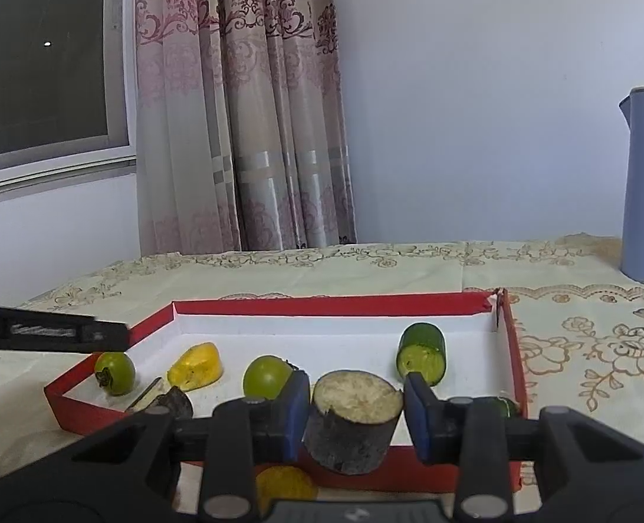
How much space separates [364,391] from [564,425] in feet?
0.216

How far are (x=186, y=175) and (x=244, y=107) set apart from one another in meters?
0.217

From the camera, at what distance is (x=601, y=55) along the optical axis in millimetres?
833

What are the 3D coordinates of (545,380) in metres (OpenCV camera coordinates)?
(0.153, 0.082, 0.268)

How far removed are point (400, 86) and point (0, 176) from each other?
3.740 ft

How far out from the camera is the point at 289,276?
1.934 feet

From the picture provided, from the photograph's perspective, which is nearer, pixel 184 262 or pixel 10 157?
pixel 184 262

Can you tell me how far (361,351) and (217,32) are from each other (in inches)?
37.43

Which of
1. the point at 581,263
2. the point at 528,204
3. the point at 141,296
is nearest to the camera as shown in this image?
the point at 581,263

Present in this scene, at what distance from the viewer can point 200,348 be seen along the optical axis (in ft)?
1.071

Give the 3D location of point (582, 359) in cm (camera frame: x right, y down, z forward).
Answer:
(19.2, 7.2, 27.9)

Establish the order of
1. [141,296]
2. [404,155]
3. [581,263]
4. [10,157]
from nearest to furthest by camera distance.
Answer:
[581,263] < [141,296] < [10,157] < [404,155]

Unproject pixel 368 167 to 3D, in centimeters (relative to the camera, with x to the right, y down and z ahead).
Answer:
(14.8, -30.5, 140.4)

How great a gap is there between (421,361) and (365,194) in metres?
1.189

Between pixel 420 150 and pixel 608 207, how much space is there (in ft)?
1.885

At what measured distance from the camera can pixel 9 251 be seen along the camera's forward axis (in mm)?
866

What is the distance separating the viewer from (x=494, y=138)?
1104mm

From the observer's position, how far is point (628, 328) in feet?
1.015

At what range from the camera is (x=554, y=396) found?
0.247m

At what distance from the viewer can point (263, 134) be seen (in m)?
1.043

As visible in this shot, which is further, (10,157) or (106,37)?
(106,37)

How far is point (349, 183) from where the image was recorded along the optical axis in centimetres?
145.4

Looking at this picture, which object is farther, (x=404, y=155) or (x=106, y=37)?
(x=404, y=155)
